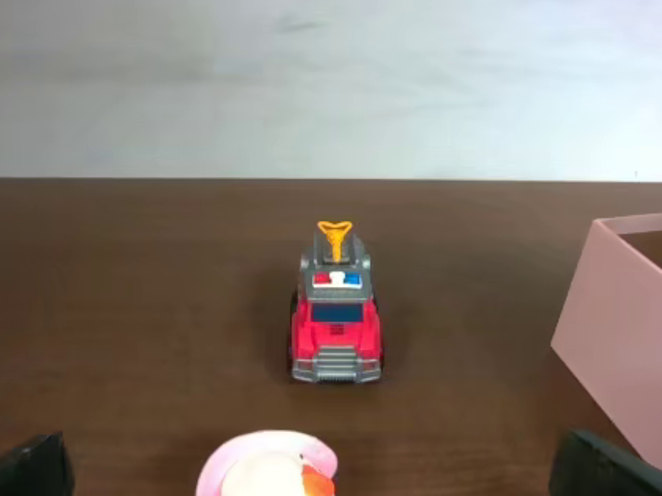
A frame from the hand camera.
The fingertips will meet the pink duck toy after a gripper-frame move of 0.8 in left, 4.5 in down and 3.7 in forward.
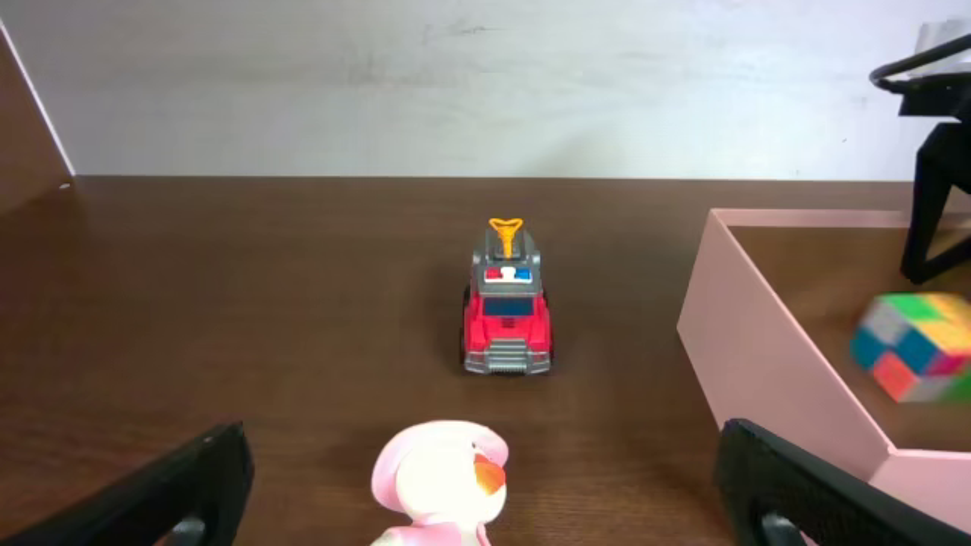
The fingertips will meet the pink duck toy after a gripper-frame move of 0.8 in left, 4.5 in down and 3.7 in forward.
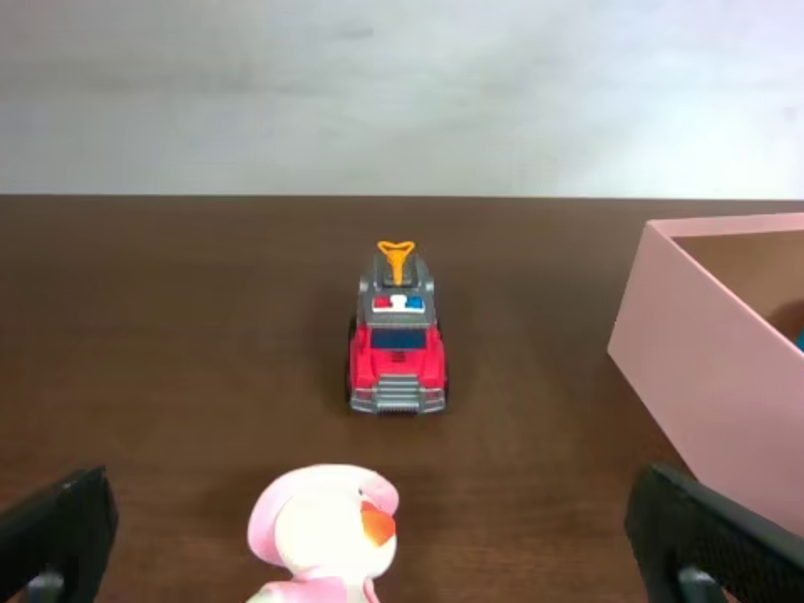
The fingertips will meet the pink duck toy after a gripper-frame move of 0.8 in left, 4.5 in down and 3.7 in forward.
